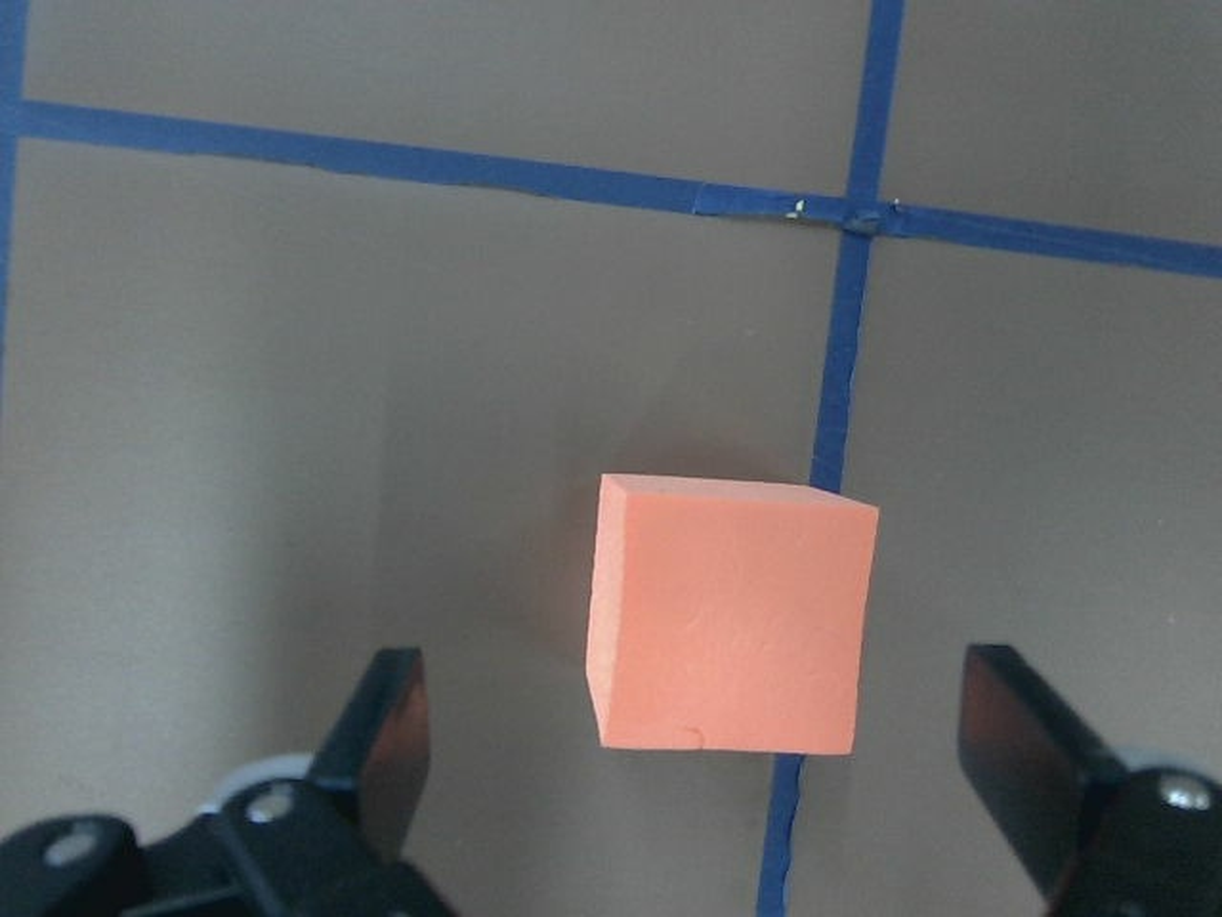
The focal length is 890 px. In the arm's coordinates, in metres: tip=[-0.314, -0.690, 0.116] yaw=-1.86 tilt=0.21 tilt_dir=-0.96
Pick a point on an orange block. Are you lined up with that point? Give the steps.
Orange block: at (728, 602)
Going straight down, the gripper lands at: (652, 612)
Gap right in the image: about 0.018 m
Gap up in the image: about 0.002 m
Image right, in the arm's axes = (cos(yaw), sin(yaw)) = (cos(-1.86), sin(-1.86)) = (-0.285, -0.958)
Image up, in the arm's axes = (-sin(yaw), cos(yaw)) = (0.958, -0.285)
Move = gap right * image right + gap up * image up = 0.018 * (-0.285, -0.958) + 0.002 * (0.958, -0.285) = (-0.003, -0.018) m
Goal = tip + move = (-0.314, -0.690) + (-0.003, -0.018) = (-0.317, -0.708) m
Distance to move = sqrt((-0.003)^2 + (-0.018)^2) = 0.018 m
Lined up (within 0.02 m)? 0.018 < 0.02, so yes
